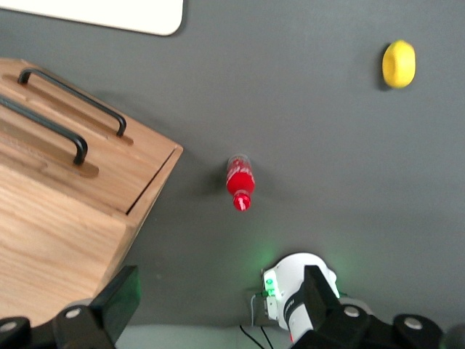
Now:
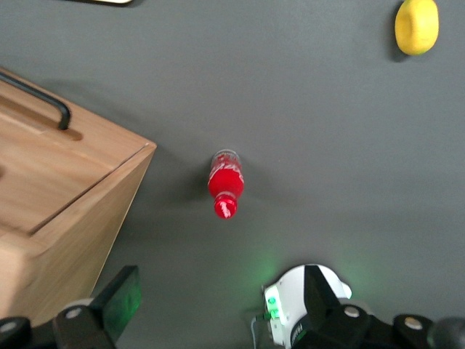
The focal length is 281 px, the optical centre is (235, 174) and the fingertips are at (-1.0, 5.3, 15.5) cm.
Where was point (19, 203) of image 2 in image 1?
[113, 193]
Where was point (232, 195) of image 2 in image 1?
[246, 193]
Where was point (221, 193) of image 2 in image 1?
[238, 191]
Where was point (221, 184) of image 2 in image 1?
[239, 184]
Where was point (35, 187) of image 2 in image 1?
[118, 182]
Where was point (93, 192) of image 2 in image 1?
[151, 186]
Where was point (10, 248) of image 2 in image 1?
[119, 221]
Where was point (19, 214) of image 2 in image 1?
[116, 200]
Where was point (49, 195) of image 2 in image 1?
[127, 188]
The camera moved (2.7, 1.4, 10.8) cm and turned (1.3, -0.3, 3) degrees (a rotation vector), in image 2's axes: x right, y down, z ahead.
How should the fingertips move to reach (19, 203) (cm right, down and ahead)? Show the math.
Match in image 1: (113, 193)
Lens distortion: small
Without the rotation = (113, 193) rotated by (-1.3, 0.3, -3) degrees = (116, 206)
Shift in x = 116 − 19 = 97 px
Pixels from centre = 116 − 235 = -119 px
Depth = (focal length × move right − pixels from centre × move ahead) / shift = (281 × 2.7 − (-119) × 10.8) / 97 = (758.7 − (-1285.2)) / 97 = 2043.9 / 97 = 21.1 cm
Right of the camera ≈ -16.5 cm
Down from the camera ≈ 2.2 cm
Offset = (right, down, depth) − fingertips = (-16.5, 2.2, 21.1) − (-1.0, 5.3, 15.5) = (-15.5, -3.1, 5.6) cm
Would the fingertips close on that exact spot? no
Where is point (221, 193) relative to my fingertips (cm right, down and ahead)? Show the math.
Match in image 1: (238, 191)
Lens distortion: small
Without the rotation = (238, 191) rotated by (-1.3, 0.3, -3) degrees = (241, 197)
Shift in x = 241 − 221 = 20 px
Pixels from centre = 241 − 235 = 6 px
Depth = (focal length × move right − pixels from centre × move ahead) / shift = (281 × 2.7 − 6 × 10.8) / 20 = (758.7 − 64.8) / 20 = 693.9 / 20 = 34.7 cm
Right of the camera = (x − centre x) × depth / focal length = (221 − 235) × 34.7 / 281 = -1.7 cm
Down from the camera = (y − centre y) × depth / focal length = (193 − 174) × 34.7 / 281 = 2.3 cm
Offset = (right, down, depth) − fingertips = (-1.7, 2.3, 34.7) − (-1.0, 5.3, 15.5) = (-0.7, -3.0, 19.2) cm
Would the fingertips close on that exact spot? no
